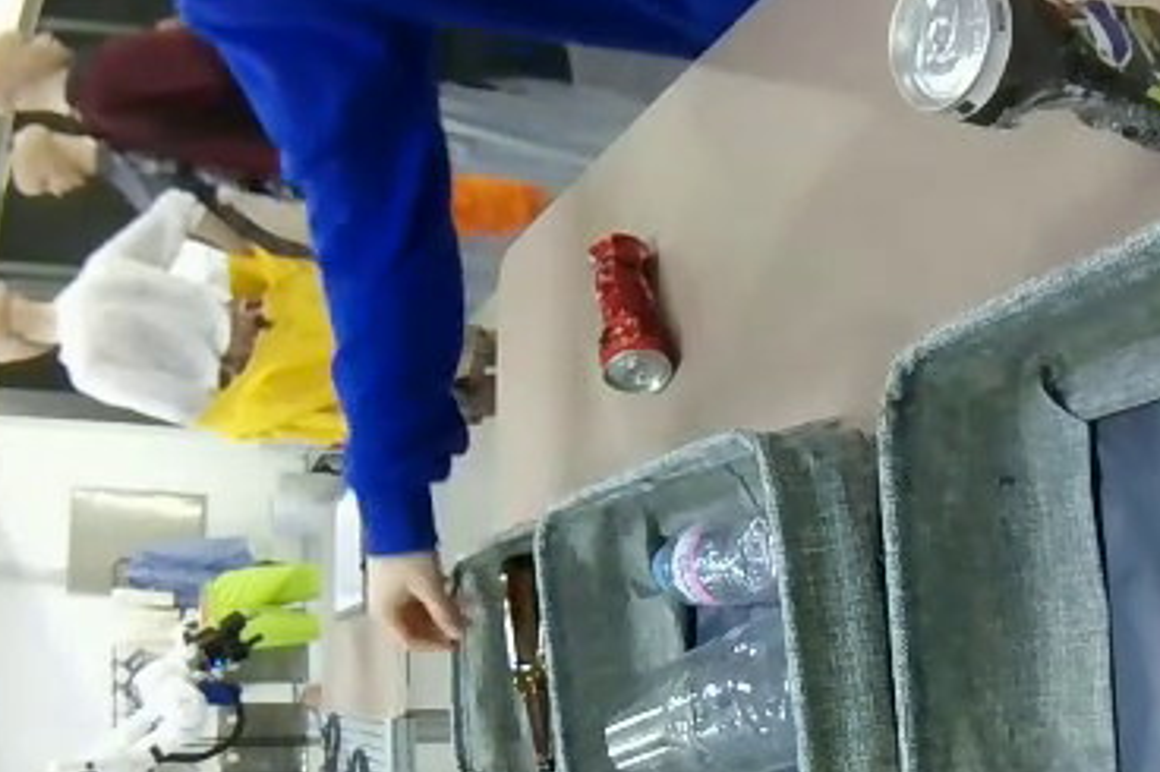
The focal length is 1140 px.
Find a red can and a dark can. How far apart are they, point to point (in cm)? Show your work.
Red can: at (641, 357), depth ≈ 84.5 cm
Dark can: at (991, 45), depth ≈ 35.0 cm
Difference across the image ≈ 16.0 cm
Depth difference = 84.5 − 35.0 = 49.5 cm
Total distance = √(difference across the image² + depth difference²) = √(16.0² + 49.5²) = 52.0 cm
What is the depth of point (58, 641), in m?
4.84
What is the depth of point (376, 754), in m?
2.54
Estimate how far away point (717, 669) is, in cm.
62.8
